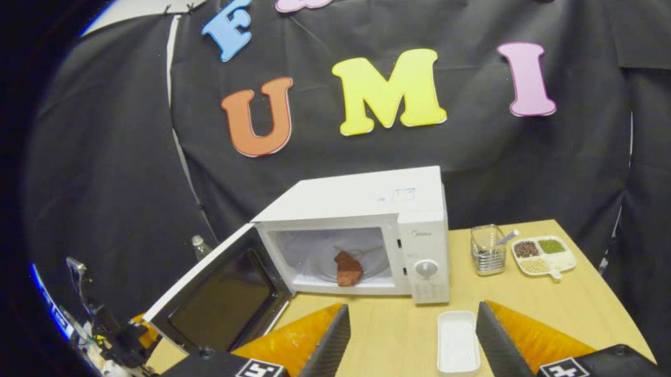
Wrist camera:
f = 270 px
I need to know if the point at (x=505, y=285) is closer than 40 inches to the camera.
yes
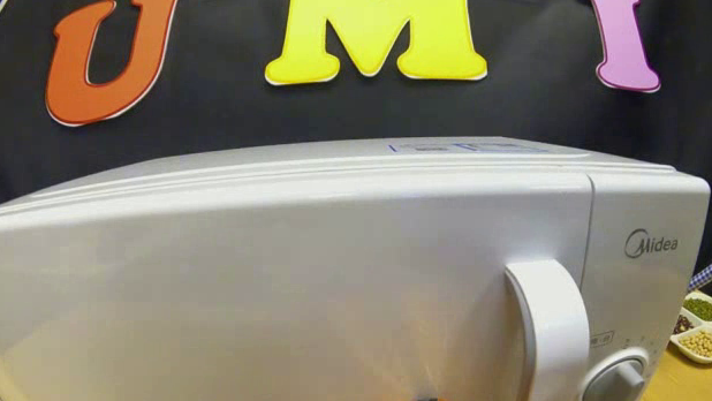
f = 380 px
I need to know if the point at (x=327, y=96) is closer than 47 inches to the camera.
yes
